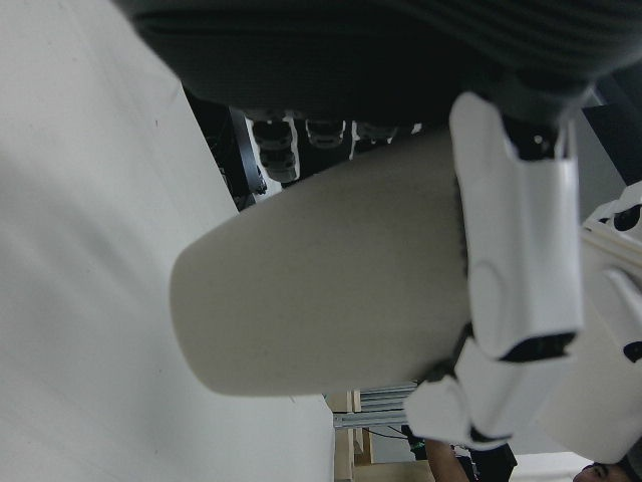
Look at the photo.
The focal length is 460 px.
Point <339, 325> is 0.21 m above the table.
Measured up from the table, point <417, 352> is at 0.23 m.
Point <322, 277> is 0.21 m above the table.
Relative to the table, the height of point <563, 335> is 0.25 m.
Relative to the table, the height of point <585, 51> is 0.25 m.
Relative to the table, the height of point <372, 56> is 0.22 m.
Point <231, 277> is 0.18 m above the table.
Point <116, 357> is 0.00 m above the table.
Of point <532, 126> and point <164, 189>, point <532, 126> is higher.
